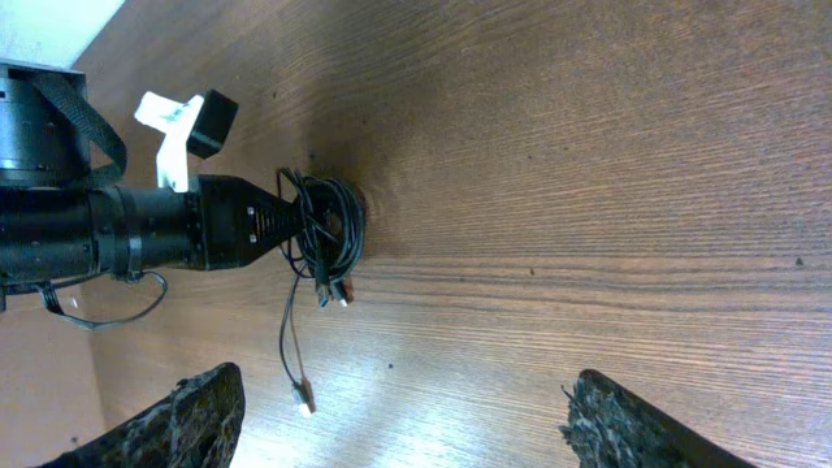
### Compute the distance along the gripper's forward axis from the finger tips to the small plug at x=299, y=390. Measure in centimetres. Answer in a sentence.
Counting only the direction the gripper points, the small plug at x=299, y=390 is ahead of the jaw tips by 25.1 centimetres.

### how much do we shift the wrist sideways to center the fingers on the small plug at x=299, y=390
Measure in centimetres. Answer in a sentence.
The side-to-side move that centers the gripper on the small plug at x=299, y=390 is 11.7 centimetres to the left.

